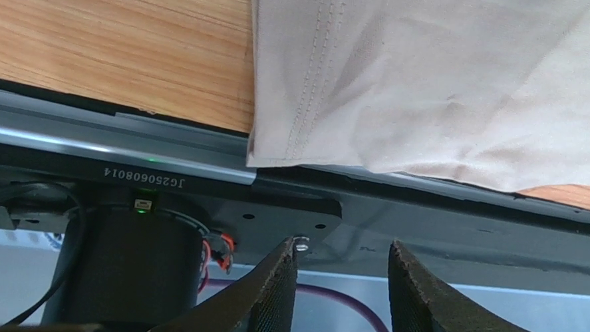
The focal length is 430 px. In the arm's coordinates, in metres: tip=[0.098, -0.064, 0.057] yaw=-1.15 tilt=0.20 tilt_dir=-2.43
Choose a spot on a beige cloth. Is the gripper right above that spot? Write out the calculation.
Beige cloth: pixel (501, 67)
Where the gripper would land: (335, 122)
Offset right in the picture ≈ 0.058 m
Offset up in the picture ≈ 0.028 m
Picture right, in the arm's axes = (cos(yaw), sin(yaw)) = (cos(-1.15), sin(-1.15)) = (0.408, -0.913)
Picture up, in the arm's axes = (-sin(yaw), cos(yaw)) = (0.913, 0.408)
Move = offset right × picture right + offset up × picture up = 0.058 × (0.408, -0.913) + 0.028 × (0.913, 0.408) = (0.049, -0.042) m
Target = tip + move = (0.098, -0.064) + (0.049, -0.042) = (0.147, -0.106) m
Distance to move = √(0.049² + (-0.042)²) = 0.065 m
Lined up (within 0.02 m)? 0.065 ≥ 0.02, so no
